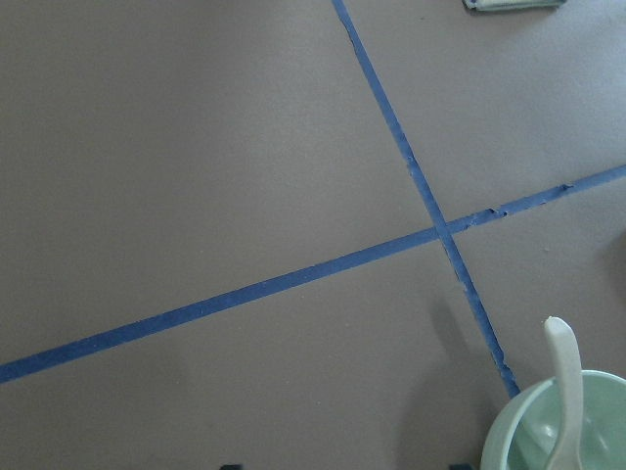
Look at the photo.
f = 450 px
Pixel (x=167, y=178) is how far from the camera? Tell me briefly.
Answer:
Along the camera's viewing axis, pixel (x=167, y=178) is 302 millimeters out.
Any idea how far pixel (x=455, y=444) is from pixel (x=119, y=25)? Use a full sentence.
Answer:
A string stretched from pixel (x=455, y=444) to pixel (x=119, y=25) would measure 370 millimeters.
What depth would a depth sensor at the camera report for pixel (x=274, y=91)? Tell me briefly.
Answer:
The camera is separated from pixel (x=274, y=91) by 342 millimeters.
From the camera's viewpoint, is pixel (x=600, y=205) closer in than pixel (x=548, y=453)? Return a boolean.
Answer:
false
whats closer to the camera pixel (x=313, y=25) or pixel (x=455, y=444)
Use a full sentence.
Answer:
In this photo, of pixel (x=313, y=25) and pixel (x=455, y=444), the one closer to the camera is pixel (x=455, y=444).
